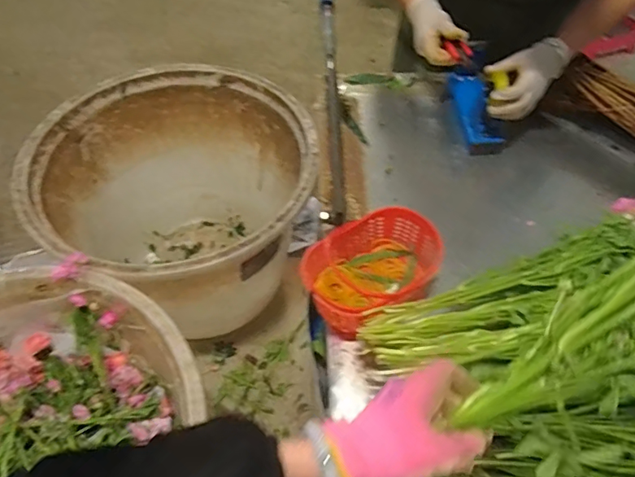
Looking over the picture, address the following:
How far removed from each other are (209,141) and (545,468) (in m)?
1.453

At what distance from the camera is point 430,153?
96.0cm

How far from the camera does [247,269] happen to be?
49.49 inches

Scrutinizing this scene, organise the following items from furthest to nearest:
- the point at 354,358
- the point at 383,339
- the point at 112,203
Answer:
the point at 112,203, the point at 354,358, the point at 383,339

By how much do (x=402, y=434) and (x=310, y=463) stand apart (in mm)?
69

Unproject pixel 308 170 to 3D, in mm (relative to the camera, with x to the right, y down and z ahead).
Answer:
(-22, -165, 1232)

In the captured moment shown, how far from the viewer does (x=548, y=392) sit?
0.365 metres

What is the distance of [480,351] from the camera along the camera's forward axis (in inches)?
23.77

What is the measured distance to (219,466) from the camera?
34.7 centimetres

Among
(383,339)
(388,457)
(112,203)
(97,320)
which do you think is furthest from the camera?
(112,203)

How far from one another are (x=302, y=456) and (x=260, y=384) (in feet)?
3.850

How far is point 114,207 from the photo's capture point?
5.616 ft

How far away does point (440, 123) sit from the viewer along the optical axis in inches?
39.16

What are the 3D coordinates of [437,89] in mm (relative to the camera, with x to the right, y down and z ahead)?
(246, -306, 1044)

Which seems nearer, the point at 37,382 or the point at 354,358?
the point at 354,358

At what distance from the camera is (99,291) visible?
104.9 centimetres

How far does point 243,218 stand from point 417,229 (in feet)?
3.826

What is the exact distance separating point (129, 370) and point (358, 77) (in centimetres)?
80.8

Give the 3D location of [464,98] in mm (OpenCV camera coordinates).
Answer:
(292, -279, 1015)

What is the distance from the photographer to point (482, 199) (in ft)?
2.977

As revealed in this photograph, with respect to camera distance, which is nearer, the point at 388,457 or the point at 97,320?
the point at 388,457

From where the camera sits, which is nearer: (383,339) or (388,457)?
(388,457)

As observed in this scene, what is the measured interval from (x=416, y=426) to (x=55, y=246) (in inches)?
39.55
